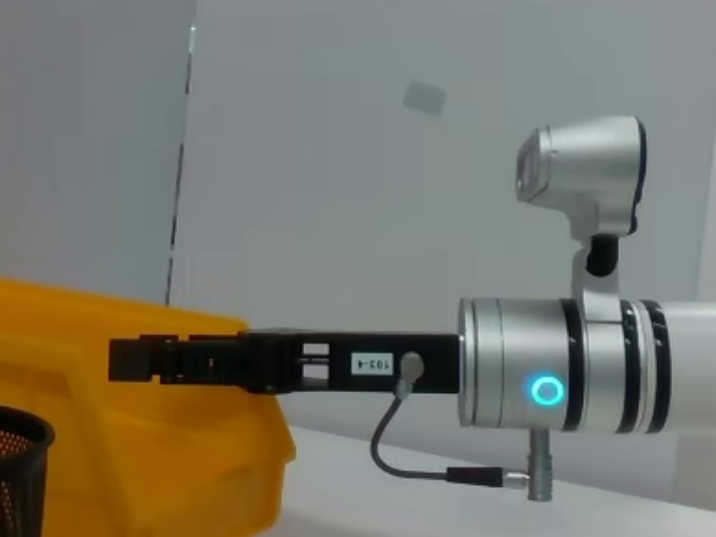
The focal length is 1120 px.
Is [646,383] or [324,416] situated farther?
[324,416]

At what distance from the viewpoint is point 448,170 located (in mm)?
840

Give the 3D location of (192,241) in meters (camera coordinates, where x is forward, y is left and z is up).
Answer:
(0.899, 0.134, 0.021)

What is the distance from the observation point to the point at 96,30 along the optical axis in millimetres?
768

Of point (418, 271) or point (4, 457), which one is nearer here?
point (4, 457)

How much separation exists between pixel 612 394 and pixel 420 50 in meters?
0.40

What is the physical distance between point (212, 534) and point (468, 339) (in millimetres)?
144

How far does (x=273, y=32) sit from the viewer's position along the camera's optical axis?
87.1cm

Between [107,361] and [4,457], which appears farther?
[107,361]

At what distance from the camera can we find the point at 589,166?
510 millimetres

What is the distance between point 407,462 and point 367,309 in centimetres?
12.3

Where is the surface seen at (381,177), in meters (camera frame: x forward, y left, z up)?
(0.854, -0.018, 0.070)

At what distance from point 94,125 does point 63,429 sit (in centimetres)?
38.0

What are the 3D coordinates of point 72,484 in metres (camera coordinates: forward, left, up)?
(0.445, 0.114, -0.086)

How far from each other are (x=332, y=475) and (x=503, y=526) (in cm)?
12.3

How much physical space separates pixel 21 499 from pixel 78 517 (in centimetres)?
9.6

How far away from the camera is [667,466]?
811 mm

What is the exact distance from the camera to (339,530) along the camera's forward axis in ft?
2.11

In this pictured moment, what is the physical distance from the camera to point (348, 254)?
864 millimetres

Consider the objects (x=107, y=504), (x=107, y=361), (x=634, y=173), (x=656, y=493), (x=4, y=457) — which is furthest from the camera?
(x=656, y=493)

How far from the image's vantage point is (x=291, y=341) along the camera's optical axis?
0.53m

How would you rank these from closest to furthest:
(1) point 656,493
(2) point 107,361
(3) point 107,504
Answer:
(3) point 107,504
(2) point 107,361
(1) point 656,493

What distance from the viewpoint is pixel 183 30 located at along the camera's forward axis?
876 mm
